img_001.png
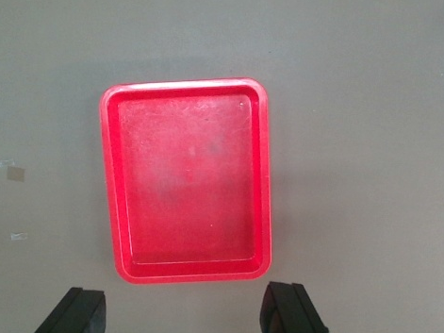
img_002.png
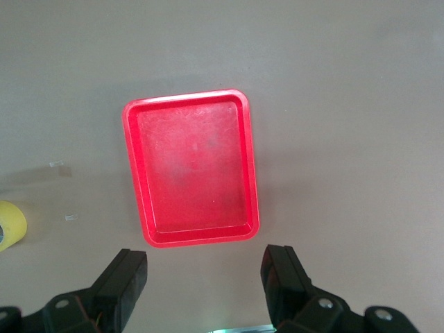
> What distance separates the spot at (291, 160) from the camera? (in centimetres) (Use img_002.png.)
59.7 centimeters
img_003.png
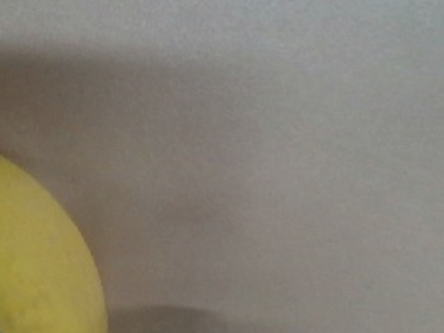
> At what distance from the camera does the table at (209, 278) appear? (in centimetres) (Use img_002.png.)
66.1 centimeters
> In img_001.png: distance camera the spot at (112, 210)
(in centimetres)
59.3 centimeters
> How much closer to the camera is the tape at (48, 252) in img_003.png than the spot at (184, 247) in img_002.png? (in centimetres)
50.7 centimeters
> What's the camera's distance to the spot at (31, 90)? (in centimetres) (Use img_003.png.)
15.8 centimeters
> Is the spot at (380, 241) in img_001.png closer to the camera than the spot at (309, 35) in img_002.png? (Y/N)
N
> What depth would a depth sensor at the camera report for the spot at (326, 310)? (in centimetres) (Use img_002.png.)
14.2 centimeters
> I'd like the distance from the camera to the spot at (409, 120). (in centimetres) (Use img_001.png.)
60.8 centimeters
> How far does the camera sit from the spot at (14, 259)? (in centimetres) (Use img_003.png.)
12.2 centimeters
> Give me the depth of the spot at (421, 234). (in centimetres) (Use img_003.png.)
18.9 centimeters
